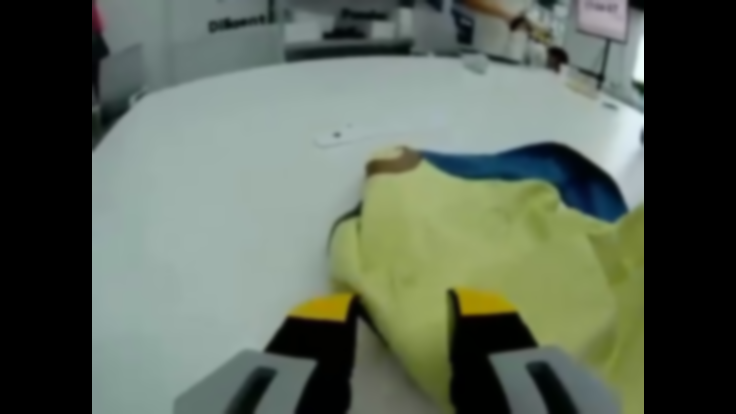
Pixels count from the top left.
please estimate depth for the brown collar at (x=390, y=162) Around 9.1 inches.
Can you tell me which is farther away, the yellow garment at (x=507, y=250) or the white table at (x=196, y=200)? The white table.
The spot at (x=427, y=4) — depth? Around 90.9 inches.
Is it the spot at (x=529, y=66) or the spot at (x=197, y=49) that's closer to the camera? The spot at (x=197, y=49).
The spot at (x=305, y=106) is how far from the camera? Around 16.9 inches.
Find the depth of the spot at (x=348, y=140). Around 13.1 inches.
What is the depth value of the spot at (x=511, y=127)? Around 16.0 inches.
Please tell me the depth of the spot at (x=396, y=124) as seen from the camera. Around 15.1 inches.
